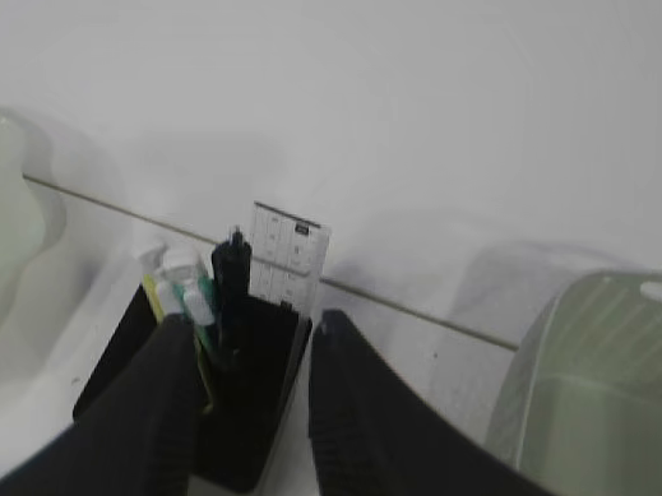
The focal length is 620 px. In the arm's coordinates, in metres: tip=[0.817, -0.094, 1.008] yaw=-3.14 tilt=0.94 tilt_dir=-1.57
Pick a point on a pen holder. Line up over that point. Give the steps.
Pen holder: pixel (237, 434)
Where the gripper would land: (242, 472)
Offset right in the image ~ -0.003 m
Offset up in the image ~ 0.018 m
Image right, in the arm's axes = (cos(yaw), sin(yaw)) = (cos(-3.14), sin(-3.14)) = (-1.000, -0.002)
Image up, in the arm's axes = (-sin(yaw), cos(yaw)) = (0.002, -1.000)
Move = offset right * image right + offset up * image up = -0.003 * (-1.000, -0.002) + 0.018 * (0.002, -1.000) = (0.003, -0.018) m
New position = tip + move = (0.817, -0.094) + (0.003, -0.018) = (0.820, -0.112) m
Length of the move = sqrt(0.003**2 + (-0.018)**2) = 0.018 m
Lined up already (within 0.02 m)? 0.018 < 0.02, so yes
